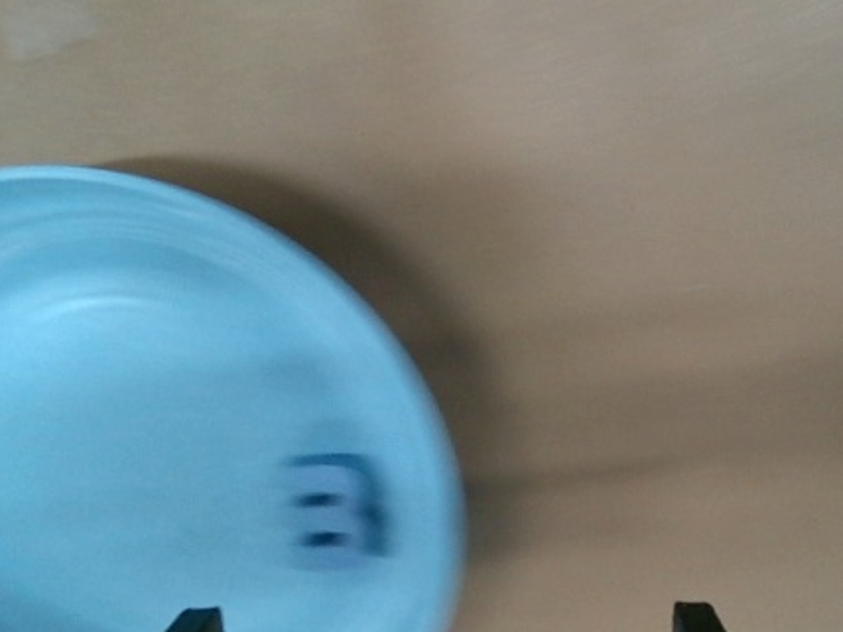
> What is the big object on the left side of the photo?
It is a round, light blue dish that looks like a plate or shallow bowl.
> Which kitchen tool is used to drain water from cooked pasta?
A colander
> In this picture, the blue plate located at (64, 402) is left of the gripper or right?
Left
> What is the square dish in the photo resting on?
The dish is round, not square; it's on a tan surface.
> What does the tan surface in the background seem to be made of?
It seems to be made of wood or a wood-like material.
